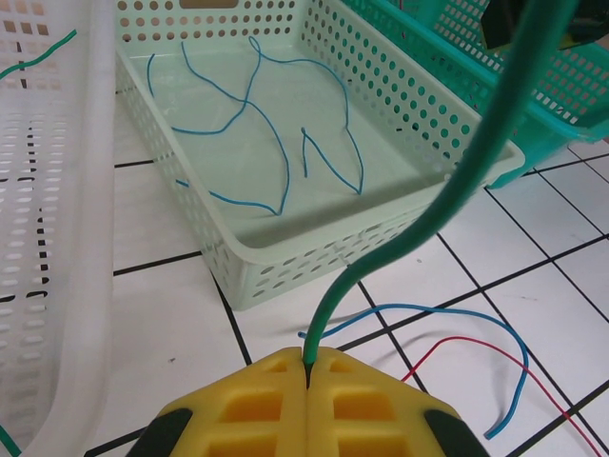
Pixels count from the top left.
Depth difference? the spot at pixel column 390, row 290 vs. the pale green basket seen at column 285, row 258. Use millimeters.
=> 104 millimetres.
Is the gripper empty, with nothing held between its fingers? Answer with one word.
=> No
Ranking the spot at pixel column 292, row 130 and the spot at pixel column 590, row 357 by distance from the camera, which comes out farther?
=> The spot at pixel column 292, row 130.
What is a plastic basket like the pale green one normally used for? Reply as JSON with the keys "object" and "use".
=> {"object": "plastic basket", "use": "holding, sorting and carrying small items"}
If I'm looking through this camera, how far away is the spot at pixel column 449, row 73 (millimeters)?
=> 358 millimetres.
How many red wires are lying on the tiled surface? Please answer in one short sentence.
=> There is one red wire on the tiled surface.
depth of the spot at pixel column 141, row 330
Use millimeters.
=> 226 millimetres.
